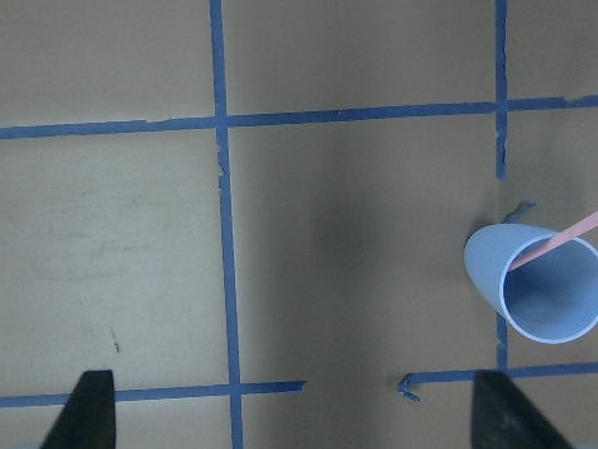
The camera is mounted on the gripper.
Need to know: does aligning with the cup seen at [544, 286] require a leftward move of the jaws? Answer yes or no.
no
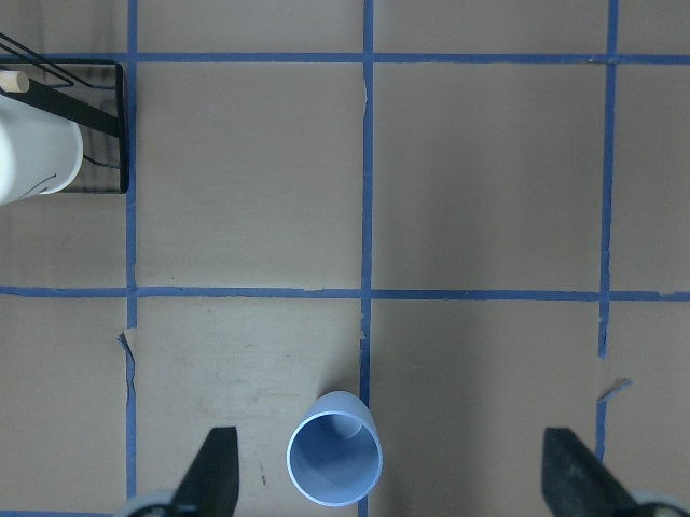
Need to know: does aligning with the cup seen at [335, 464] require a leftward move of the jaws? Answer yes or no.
yes
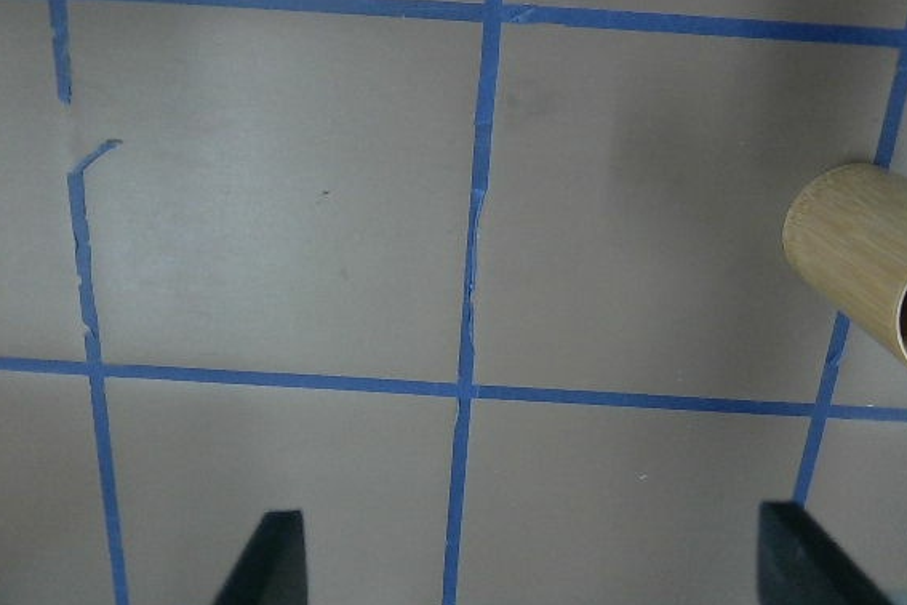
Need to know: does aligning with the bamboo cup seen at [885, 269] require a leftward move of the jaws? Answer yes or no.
no
